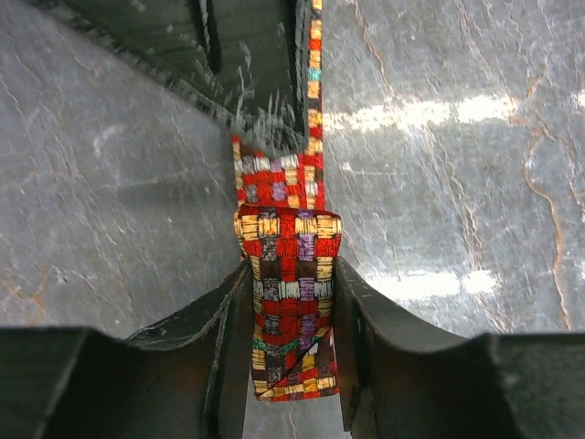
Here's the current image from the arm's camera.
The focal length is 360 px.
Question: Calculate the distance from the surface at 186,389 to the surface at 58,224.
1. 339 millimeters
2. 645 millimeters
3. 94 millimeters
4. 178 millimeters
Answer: 4. 178 millimeters

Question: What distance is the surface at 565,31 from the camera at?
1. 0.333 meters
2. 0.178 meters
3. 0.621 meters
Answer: 2. 0.178 meters

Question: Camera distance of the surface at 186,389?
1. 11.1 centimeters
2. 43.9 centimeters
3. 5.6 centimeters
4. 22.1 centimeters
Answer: 3. 5.6 centimeters

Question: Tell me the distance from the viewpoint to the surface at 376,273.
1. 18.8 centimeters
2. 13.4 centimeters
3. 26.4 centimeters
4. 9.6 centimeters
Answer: 1. 18.8 centimeters

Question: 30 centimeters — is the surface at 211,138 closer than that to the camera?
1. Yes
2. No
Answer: 1. Yes

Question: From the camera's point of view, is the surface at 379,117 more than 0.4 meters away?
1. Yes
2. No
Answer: 2. No

